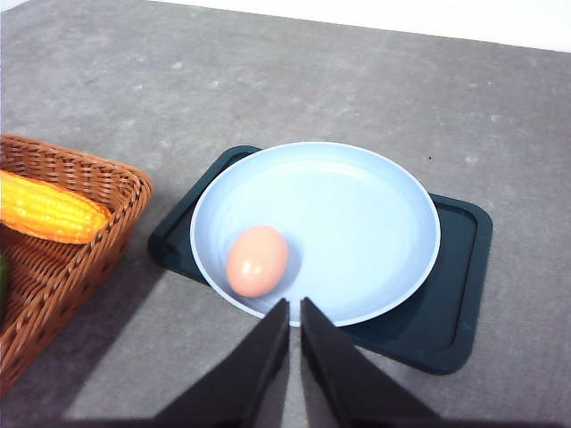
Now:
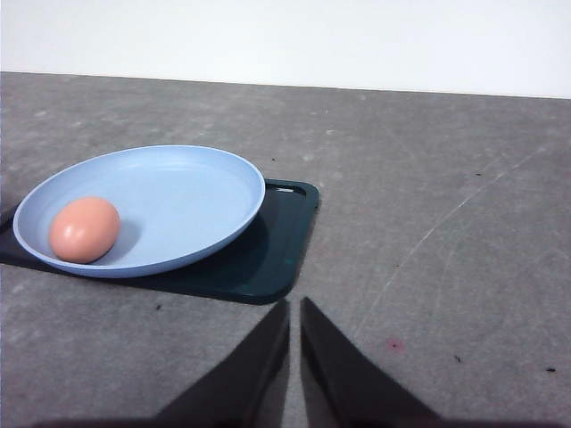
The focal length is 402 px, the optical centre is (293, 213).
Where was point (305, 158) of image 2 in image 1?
[468, 159]
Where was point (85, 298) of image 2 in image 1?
hidden
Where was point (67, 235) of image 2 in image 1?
[245, 272]
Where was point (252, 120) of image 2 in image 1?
[401, 92]
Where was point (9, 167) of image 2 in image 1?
[160, 141]
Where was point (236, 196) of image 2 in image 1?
[399, 220]
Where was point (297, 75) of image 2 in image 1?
[452, 24]
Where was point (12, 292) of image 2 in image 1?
[192, 311]
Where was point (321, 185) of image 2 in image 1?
[491, 205]
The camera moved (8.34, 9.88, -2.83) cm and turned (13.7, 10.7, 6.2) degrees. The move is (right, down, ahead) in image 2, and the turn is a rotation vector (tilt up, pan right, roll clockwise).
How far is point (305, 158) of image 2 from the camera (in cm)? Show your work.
Match in image 1: (468, 159)
Lens distortion: small
Without the rotation = (468, 159) rotated by (-13.7, -10.7, -6.2) degrees = (382, 243)
Disparity in y = 243 - 158 = 85 px
Pixels from centre = 243 - 213 = 30 px
Depth = (focal length * move down - pixels from centre * move ahead) / disparity = (402 * 9.88 - 30 * (-2.83)) / 85 = (3971.76 - (-84.9)) / 85 = 4056.66 / 85 = 47.7 cm
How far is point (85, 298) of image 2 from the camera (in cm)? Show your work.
Match in image 1: hidden, so can't triangulate
Depth ~ 28.7 cm
